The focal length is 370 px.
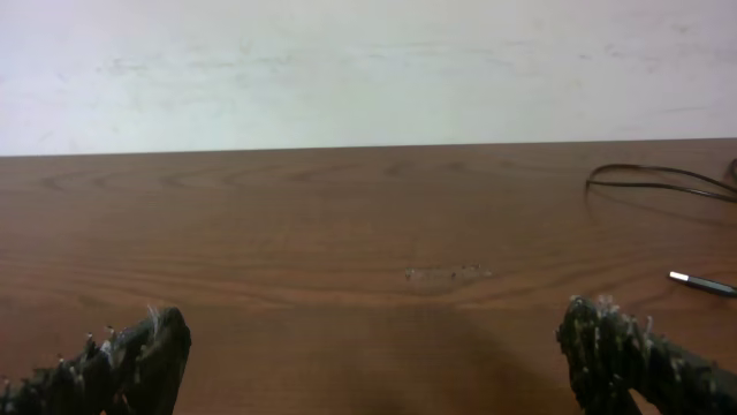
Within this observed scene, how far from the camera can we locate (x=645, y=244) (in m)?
0.376

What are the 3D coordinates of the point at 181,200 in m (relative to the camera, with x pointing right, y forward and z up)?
(-0.246, 0.500, 0.008)

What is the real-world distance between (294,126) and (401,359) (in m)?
0.433

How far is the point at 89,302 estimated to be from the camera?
343 mm

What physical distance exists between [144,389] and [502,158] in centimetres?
55.2

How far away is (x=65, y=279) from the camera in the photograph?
37.3 cm

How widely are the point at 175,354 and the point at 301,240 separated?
32.1cm

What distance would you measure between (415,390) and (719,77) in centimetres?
63.5

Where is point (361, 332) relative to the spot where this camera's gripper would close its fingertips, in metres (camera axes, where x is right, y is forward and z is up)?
(-0.003, 0.207, -0.068)

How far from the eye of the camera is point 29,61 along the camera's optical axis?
1.904 feet

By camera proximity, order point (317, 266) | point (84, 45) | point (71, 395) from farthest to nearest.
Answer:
point (84, 45)
point (317, 266)
point (71, 395)

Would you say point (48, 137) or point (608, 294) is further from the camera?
point (48, 137)

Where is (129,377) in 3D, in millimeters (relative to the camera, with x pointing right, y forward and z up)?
(-48, 75, -35)

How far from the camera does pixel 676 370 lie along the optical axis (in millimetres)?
61

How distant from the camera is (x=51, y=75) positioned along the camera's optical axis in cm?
58.9

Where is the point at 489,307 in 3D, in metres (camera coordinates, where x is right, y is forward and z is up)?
(0.106, 0.317, -0.086)

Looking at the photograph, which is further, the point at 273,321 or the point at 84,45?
the point at 84,45

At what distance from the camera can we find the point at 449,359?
276 mm

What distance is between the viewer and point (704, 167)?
50.4 cm

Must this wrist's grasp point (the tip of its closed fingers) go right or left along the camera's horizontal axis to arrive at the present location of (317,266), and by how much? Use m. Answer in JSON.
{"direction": "left", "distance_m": 0.047}

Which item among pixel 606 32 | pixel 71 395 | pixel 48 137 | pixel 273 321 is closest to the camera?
pixel 71 395

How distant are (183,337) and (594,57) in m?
0.627

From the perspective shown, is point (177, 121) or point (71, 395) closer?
point (71, 395)

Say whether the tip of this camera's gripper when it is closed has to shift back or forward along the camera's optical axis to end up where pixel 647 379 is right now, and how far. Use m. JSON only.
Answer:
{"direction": "back", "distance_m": 0.028}

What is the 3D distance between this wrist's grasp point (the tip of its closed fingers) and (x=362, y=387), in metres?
0.191

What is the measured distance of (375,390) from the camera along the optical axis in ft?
0.850

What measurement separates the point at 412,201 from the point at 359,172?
0.107 m
